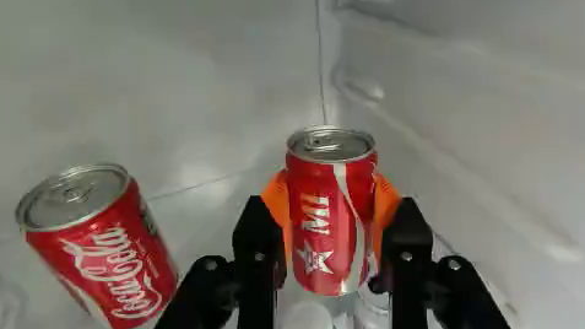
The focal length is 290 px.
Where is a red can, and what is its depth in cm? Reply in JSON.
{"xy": [85, 219], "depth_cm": 15.0}
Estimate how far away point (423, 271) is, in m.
0.124
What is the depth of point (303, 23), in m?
0.316
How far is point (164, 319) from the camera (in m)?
0.100
